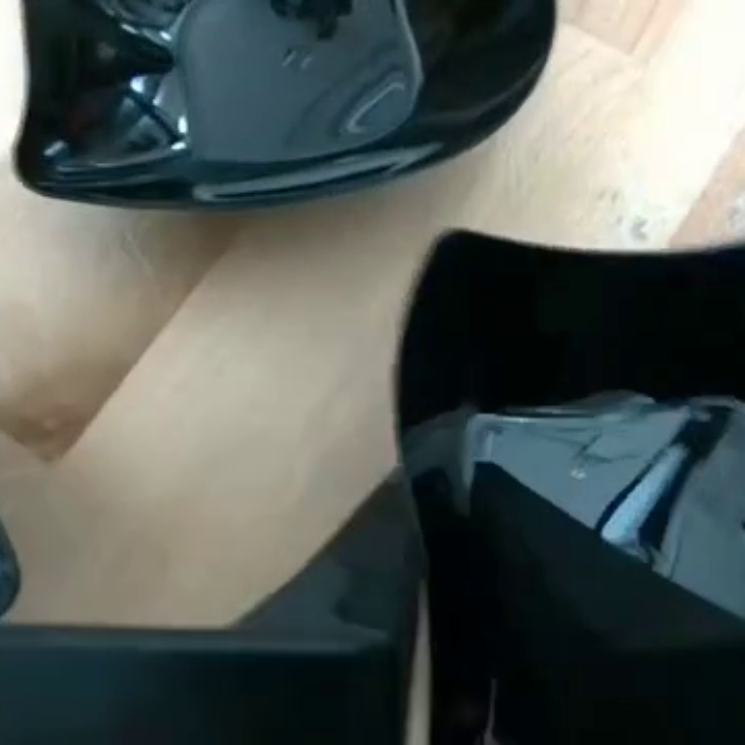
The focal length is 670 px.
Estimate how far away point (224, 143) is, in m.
0.13
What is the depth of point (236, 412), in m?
0.12
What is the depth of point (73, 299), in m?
0.12
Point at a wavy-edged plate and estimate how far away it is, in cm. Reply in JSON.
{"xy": [290, 94], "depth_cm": 13.1}
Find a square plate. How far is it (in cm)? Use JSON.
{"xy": [723, 416], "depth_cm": 11.0}
